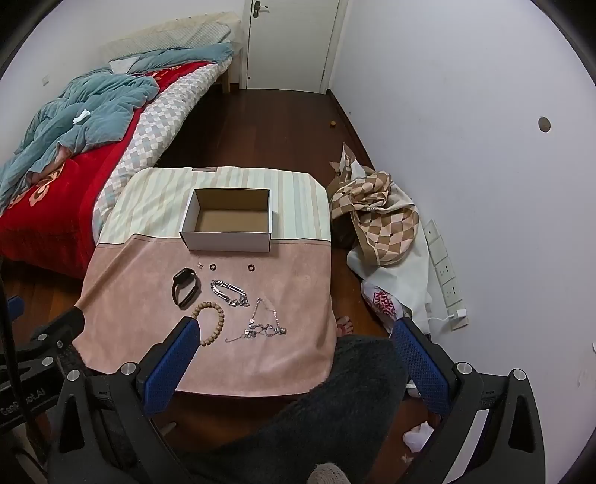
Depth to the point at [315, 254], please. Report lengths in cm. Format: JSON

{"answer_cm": 50.1}

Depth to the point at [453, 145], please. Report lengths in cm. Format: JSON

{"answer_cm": 63.8}

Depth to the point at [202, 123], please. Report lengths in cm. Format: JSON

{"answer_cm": 149.5}

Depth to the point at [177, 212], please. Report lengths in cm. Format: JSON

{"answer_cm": 50.2}

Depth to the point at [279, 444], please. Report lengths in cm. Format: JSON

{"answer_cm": 24.7}

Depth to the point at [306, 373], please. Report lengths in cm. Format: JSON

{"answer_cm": 37.1}

